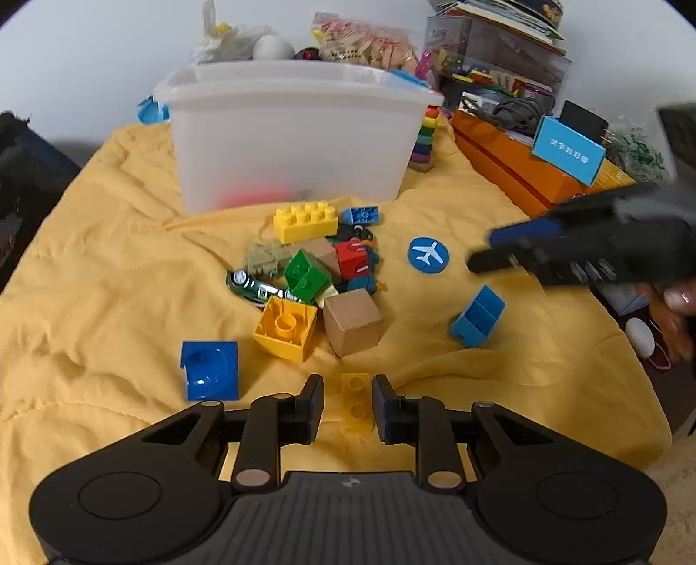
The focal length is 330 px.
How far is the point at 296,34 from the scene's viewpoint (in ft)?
1.852

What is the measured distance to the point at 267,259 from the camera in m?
0.231

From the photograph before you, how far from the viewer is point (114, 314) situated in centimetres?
18.6

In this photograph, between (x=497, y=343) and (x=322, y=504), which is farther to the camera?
(x=497, y=343)

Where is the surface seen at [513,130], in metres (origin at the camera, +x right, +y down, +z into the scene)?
(0.268, -0.289, 0.420)

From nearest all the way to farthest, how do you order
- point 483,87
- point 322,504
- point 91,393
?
1. point 322,504
2. point 91,393
3. point 483,87

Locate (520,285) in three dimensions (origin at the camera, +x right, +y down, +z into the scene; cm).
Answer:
(16.4, -2.1, 27.8)

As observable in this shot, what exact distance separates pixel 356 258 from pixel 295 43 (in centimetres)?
72.0

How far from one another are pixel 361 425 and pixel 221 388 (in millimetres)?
76

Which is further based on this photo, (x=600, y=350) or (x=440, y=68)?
(x=440, y=68)

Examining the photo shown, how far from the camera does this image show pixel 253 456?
6.8 cm

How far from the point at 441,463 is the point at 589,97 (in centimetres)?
90.3

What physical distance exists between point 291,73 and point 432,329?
1.140 ft

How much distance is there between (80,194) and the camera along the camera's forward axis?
0.904 feet

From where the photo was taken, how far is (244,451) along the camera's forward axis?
0.227 ft

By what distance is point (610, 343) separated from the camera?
0.241 m

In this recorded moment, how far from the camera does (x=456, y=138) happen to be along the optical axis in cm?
53.3

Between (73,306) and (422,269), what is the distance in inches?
11.39

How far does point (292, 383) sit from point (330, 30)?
2.548 feet

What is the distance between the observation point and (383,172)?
0.316m

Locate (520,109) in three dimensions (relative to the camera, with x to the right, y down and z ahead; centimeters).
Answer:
(28.9, -33.3, 41.1)

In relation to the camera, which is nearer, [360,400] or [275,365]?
[360,400]

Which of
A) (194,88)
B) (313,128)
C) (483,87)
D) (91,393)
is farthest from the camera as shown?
(483,87)
